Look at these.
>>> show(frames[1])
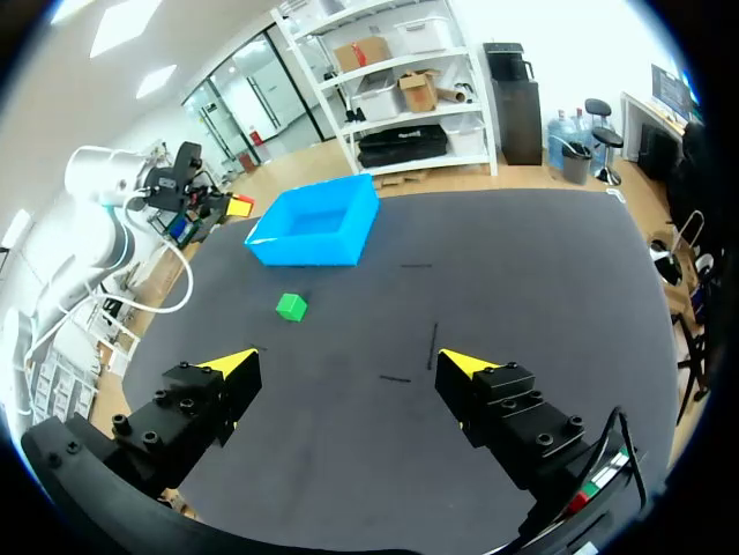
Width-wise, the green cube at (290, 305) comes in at 4.2 centimeters.
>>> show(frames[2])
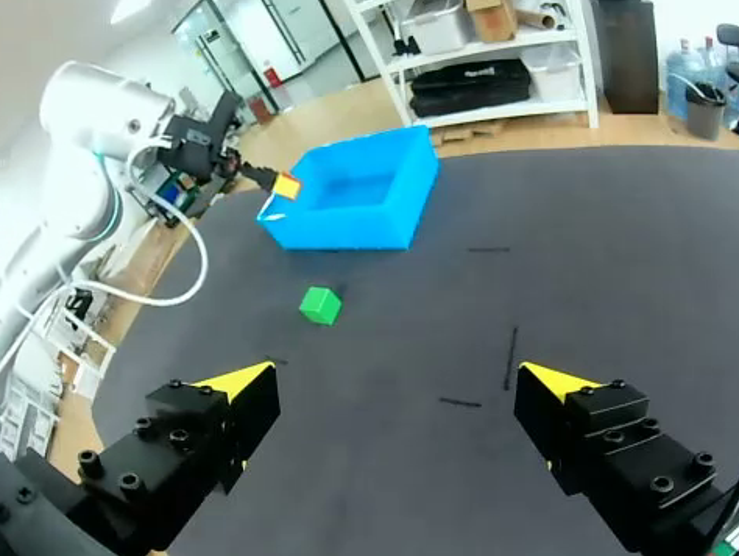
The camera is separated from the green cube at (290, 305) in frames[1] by 35.0 centimeters.
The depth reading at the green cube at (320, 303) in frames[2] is 34.9 centimeters.
